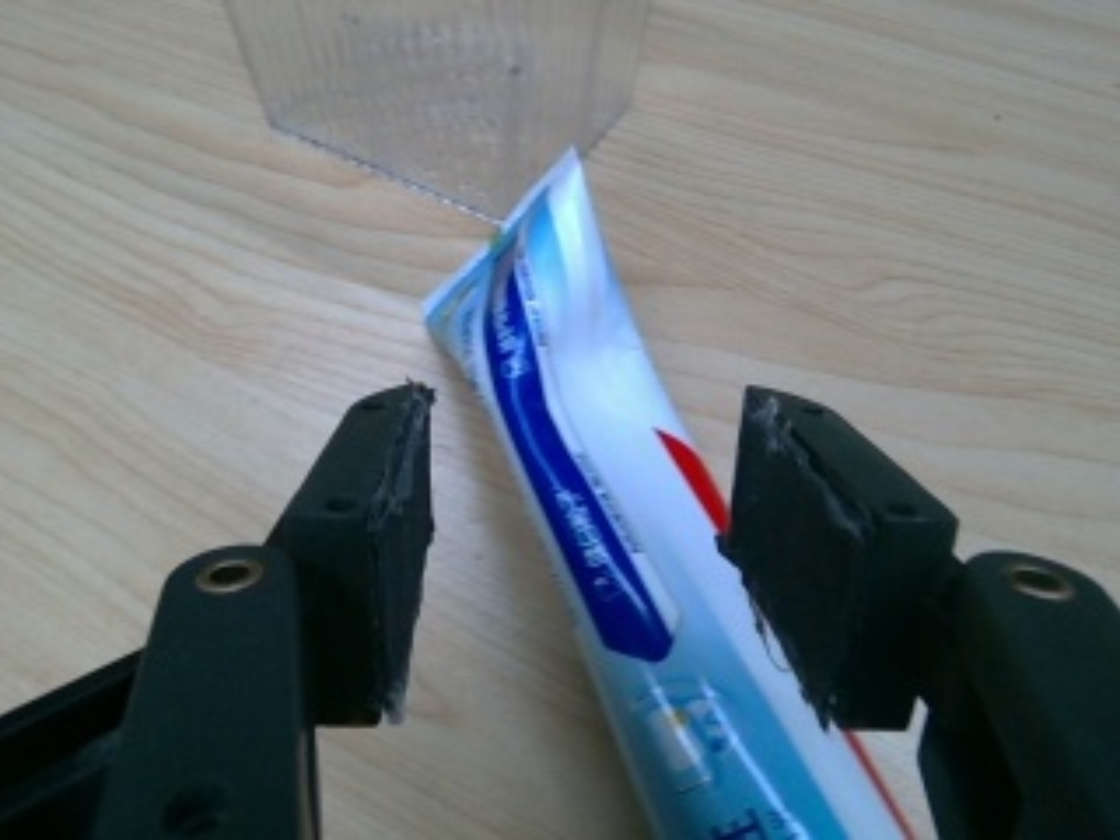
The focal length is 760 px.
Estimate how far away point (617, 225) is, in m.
0.226
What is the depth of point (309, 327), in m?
0.205
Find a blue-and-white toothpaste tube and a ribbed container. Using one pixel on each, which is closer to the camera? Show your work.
Blue-and-white toothpaste tube: pixel (747, 775), depth ≈ 10.7 cm
Ribbed container: pixel (453, 92), depth ≈ 19.7 cm
Depths: 10.7 < 19.7
Answer: blue-and-white toothpaste tube
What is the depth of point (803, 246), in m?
0.222
